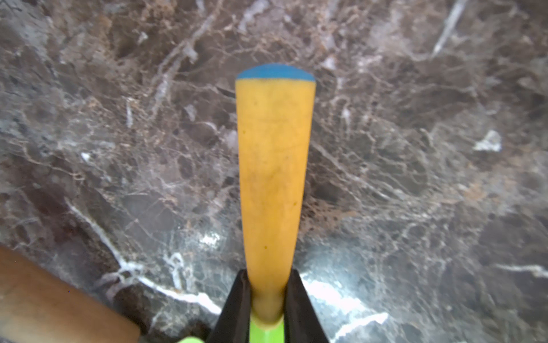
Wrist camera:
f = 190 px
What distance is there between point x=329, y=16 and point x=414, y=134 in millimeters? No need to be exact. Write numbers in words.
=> fifty-nine millimetres
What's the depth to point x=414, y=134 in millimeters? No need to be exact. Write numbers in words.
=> eighty-five millimetres
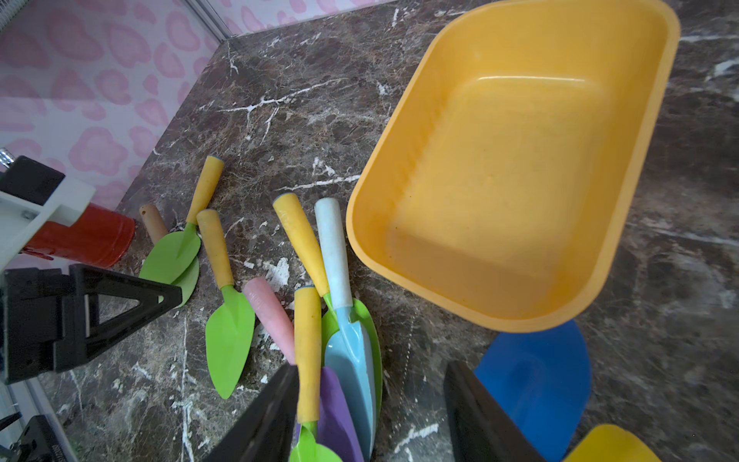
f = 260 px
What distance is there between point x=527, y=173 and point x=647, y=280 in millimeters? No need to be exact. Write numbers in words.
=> one hundred six millimetres
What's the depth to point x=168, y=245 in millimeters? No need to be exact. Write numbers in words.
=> three hundred seventy-four millimetres
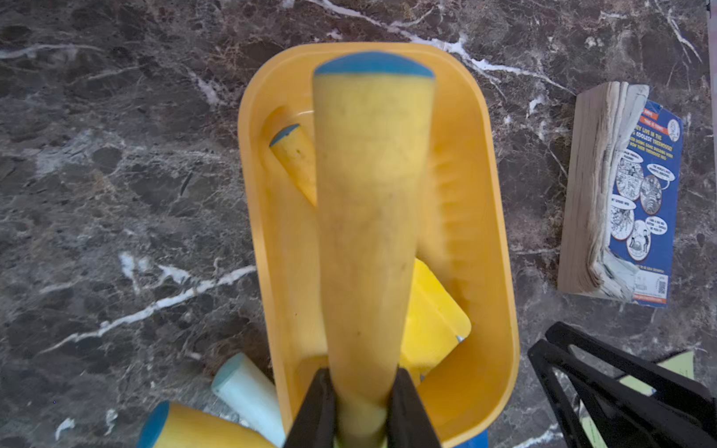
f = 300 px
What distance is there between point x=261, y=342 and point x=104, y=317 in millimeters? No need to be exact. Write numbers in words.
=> one hundred two millimetres
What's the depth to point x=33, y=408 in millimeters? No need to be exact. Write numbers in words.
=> one hundred ninety millimetres
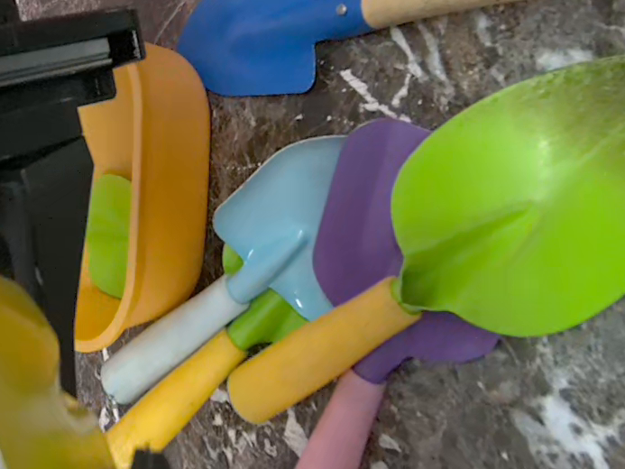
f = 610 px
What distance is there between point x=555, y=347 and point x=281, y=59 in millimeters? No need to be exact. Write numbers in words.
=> one hundred fifty-two millimetres
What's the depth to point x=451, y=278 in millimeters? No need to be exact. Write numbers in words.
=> two hundred forty millimetres
